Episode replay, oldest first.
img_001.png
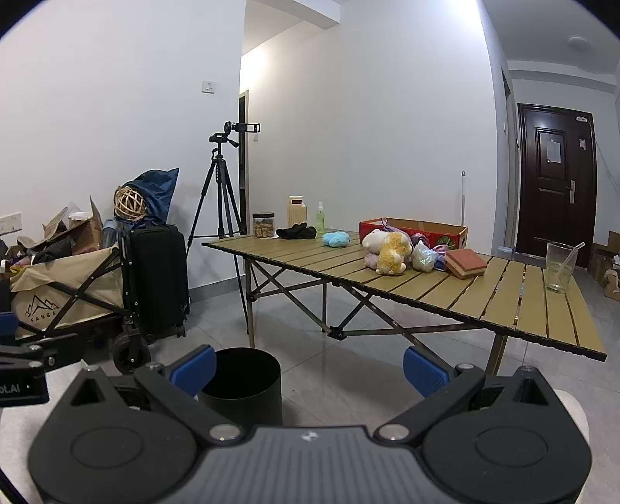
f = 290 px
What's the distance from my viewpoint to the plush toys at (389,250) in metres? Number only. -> 0.61
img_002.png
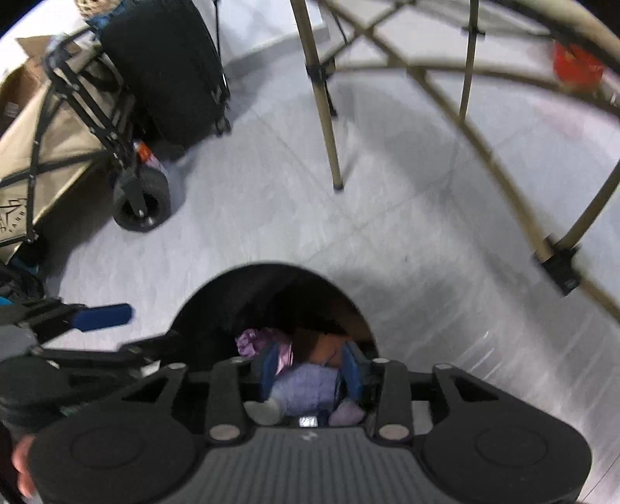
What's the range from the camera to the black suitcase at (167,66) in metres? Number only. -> 0.53
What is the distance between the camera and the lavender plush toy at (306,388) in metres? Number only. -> 0.40
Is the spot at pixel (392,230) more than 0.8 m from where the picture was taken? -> No.
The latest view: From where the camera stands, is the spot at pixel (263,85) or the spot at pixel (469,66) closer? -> spot at pixel (469,66)
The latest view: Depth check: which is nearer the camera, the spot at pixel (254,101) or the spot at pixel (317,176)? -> spot at pixel (317,176)
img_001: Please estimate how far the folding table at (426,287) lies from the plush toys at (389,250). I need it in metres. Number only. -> 0.12
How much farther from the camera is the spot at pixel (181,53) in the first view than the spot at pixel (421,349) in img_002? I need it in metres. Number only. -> 0.77
